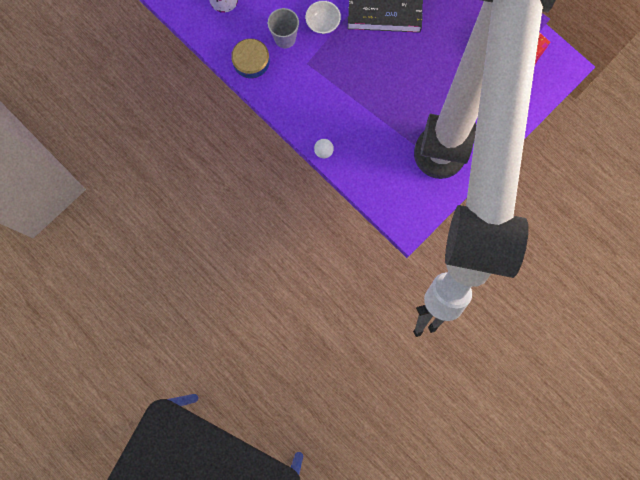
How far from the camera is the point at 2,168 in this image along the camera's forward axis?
1883mm

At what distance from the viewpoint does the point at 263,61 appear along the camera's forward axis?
1574 millimetres

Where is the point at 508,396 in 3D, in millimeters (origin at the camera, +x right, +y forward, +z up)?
(600, 2235, -498)

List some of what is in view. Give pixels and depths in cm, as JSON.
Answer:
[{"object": "can", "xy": [250, 58], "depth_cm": 157.5}, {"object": "ball", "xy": [323, 148], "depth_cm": 152.9}]

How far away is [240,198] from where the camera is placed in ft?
7.728

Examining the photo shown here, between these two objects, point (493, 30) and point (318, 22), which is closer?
point (493, 30)

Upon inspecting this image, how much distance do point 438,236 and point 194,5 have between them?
1111mm

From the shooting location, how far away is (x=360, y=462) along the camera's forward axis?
2.201 m

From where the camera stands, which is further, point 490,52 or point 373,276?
point 373,276

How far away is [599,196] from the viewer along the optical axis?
2.350m

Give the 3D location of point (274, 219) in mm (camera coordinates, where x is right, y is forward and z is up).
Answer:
(-152, 2342, 68)

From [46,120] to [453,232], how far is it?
184.8 cm

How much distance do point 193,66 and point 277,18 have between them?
0.938m

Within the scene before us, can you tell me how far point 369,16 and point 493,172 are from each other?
771 mm

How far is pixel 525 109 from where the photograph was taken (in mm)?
964

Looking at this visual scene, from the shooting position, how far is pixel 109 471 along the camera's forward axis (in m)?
2.201

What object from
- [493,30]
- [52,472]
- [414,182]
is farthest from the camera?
[52,472]

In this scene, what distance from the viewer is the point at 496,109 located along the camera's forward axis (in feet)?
3.139
